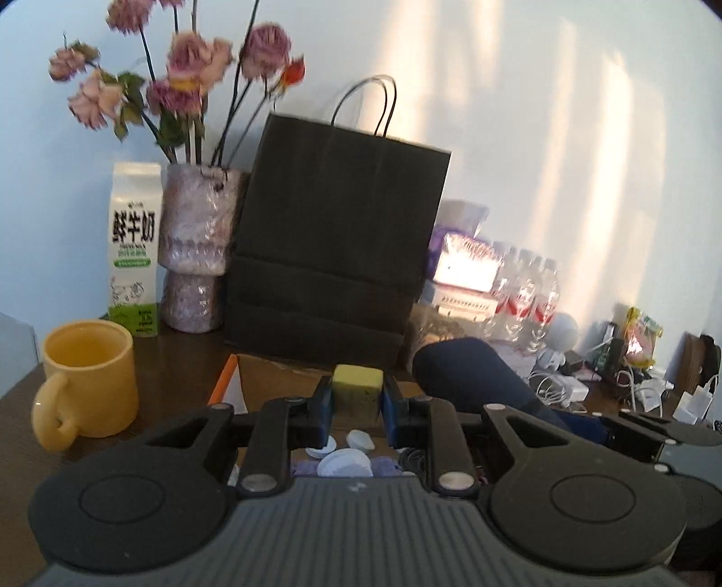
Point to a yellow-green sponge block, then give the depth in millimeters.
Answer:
(356, 389), 125 millimeters

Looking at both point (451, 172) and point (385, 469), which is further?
point (451, 172)

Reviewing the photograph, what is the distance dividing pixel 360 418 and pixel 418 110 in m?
0.527

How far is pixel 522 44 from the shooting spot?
1.511ft

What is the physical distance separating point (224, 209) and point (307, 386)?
10.33 inches

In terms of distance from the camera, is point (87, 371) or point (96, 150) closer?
point (87, 371)

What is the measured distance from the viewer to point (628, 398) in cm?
55.0

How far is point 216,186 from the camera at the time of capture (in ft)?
1.287

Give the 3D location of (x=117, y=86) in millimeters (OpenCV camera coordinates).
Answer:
(-287, -256, 260)

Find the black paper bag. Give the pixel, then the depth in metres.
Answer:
(339,235), 0.438 metres

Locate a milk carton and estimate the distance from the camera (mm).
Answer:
[134, 248], 359 mm

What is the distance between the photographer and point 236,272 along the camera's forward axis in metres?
0.440

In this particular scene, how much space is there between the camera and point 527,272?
58.2 cm

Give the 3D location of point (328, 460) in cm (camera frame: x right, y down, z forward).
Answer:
(-2.2, 11.6, 22.7)

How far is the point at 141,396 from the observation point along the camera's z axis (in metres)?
0.298

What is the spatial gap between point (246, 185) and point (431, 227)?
25.9cm

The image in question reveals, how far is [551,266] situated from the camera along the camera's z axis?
0.578 meters

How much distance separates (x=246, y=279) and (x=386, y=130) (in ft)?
1.061

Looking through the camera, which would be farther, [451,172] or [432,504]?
[451,172]

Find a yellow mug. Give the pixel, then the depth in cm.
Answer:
(90, 377), 20.2 cm

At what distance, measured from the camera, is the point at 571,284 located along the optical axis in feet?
2.067
